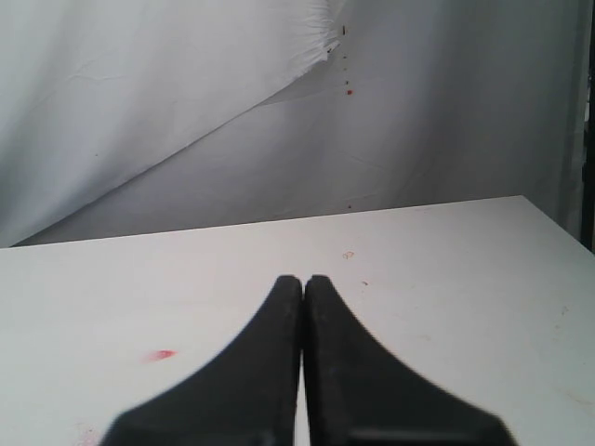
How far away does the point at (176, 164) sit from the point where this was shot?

0.930 meters

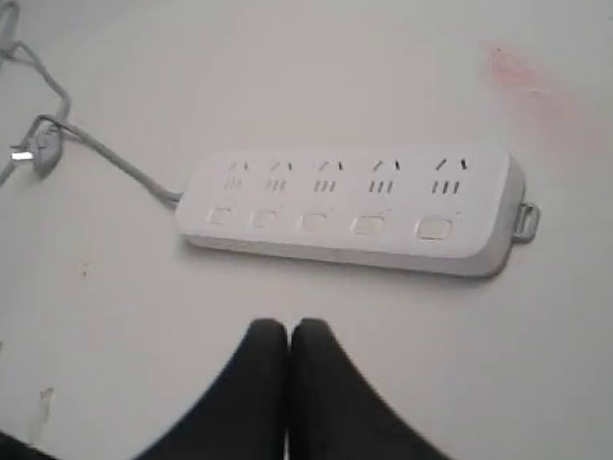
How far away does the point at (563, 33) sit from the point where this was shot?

0.399 meters

